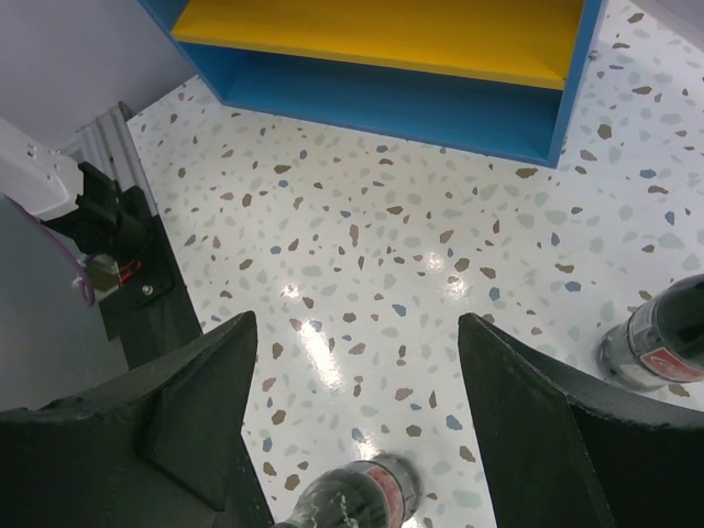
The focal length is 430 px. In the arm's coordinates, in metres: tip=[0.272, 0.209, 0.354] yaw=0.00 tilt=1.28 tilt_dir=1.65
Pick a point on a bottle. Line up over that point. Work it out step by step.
Bottle: pixel (651, 352)
Where the gripper would land: (442, 406)
Offset right in the image ~ 0.156 m
Offset up in the image ~ 0.019 m
Image right, in the arm's axes = (cos(yaw), sin(yaw)) = (cos(0.00), sin(0.00)) = (1.000, 0.000)
Image up, in the arm's axes = (-sin(yaw), cos(yaw)) = (0.000, 1.000)
Move = offset right * image right + offset up * image up = 0.156 * (1.000, 0.000) + 0.019 * (0.000, 1.000) = (0.156, 0.019) m
New position = tip + move = (0.272, 0.209) + (0.156, 0.019) = (0.428, 0.228) m
Length of the move = sqrt(0.156**2 + 0.019**2) = 0.157 m
Lined up to begin with (within 0.02 m)? 0.157 >= 0.02, so no
